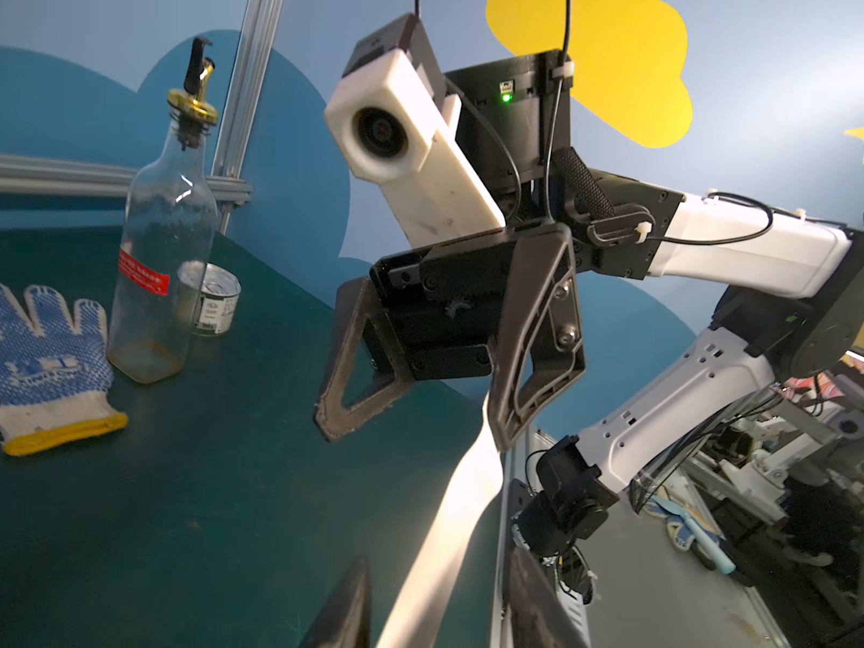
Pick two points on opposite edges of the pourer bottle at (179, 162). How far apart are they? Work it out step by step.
Actual size ~ 29.1 cm
Edge pixels: (146, 383), (199, 38)
Size in pixels = sqrt((199 - 146)**2 + (383 - 38)**2) = 349 px
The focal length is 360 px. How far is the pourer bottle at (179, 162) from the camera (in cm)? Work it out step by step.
Distance from the camera = focal length * actual size / size in pixels = 360 * 29.1 / 349 = 30.0 cm
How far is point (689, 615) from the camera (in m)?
0.55
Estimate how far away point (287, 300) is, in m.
0.63
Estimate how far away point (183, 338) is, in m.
0.38
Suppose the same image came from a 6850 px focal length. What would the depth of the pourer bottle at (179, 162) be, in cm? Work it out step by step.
Distance from the camera = focal length * actual size / size in pixels = 6850 * 29.1 / 349 = 571.2 cm
